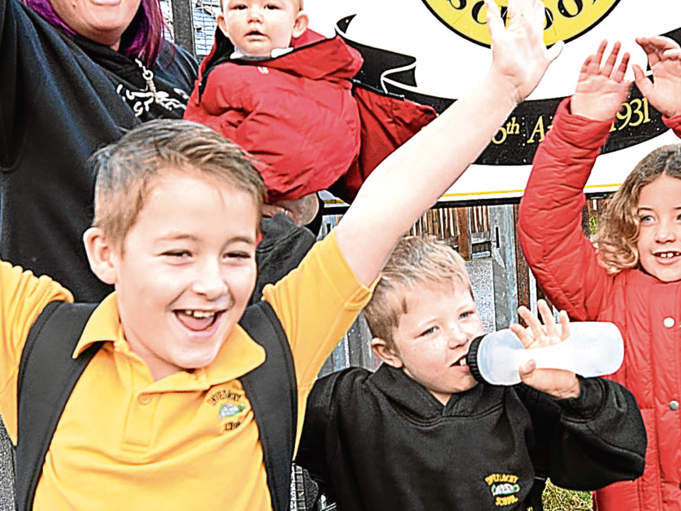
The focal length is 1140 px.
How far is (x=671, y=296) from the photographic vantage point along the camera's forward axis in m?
2.43

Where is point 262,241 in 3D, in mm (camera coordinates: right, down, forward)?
(-154, -28, 2310)

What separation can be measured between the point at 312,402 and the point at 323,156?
1.79 feet

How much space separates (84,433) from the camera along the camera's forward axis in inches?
72.2

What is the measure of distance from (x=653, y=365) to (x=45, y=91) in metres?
1.36

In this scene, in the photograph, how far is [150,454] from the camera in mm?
1792

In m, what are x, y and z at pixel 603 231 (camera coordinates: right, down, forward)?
(0.61, -0.06, 2.58)

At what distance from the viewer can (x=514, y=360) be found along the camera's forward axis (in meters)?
2.14

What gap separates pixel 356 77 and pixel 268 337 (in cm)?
118

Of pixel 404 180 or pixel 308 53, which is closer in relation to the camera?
pixel 404 180

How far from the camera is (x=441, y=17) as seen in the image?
2.93m

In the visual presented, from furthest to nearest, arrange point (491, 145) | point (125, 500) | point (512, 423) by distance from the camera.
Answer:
point (491, 145) → point (512, 423) → point (125, 500)

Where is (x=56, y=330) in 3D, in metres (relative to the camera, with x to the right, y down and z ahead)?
(-0.46, 0.12, 1.90)

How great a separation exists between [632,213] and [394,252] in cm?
58

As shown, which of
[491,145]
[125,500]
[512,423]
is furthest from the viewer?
[491,145]

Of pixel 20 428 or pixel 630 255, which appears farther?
pixel 630 255

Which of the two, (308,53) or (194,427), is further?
(308,53)

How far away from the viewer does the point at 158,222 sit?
1767mm

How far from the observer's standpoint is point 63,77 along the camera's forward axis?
228cm

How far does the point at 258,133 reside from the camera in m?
2.47

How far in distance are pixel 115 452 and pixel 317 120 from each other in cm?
101

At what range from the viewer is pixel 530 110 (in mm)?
2979

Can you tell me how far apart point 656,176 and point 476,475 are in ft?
2.57
